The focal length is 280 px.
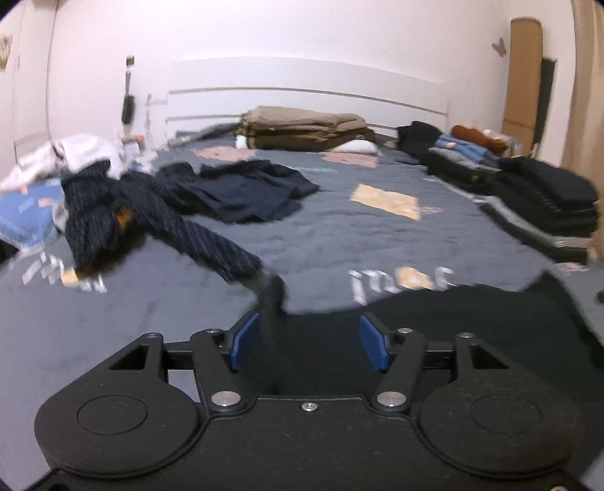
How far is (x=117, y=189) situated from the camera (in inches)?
18.25

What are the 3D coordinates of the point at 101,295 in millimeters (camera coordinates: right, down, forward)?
(-301, 65, 324)

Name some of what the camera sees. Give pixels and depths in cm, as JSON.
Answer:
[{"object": "grey quilted bed", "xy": [339, 241], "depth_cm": 53.0}, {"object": "dotted dark garment", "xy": [151, 223], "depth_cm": 44.6}, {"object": "black garment", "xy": [453, 325], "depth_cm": 34.0}, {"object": "navy garment", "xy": [241, 192], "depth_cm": 63.5}]

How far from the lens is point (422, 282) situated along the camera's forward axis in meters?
0.44

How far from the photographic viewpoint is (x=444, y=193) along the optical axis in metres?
0.93

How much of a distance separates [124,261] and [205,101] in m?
1.34

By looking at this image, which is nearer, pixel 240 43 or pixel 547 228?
pixel 547 228

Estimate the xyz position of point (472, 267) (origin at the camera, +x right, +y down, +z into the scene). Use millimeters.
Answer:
(318, 34, 490)

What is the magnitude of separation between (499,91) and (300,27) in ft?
4.86

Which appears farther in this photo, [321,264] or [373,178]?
[373,178]

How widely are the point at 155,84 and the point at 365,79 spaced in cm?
127.5

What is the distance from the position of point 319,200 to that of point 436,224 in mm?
311

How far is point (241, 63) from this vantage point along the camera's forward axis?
1309mm

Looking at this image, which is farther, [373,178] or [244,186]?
[373,178]

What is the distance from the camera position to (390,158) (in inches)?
53.21

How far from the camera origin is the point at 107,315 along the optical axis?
0.30m

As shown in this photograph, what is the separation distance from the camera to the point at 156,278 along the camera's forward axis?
1.235 ft

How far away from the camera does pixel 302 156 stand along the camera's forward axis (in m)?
1.17
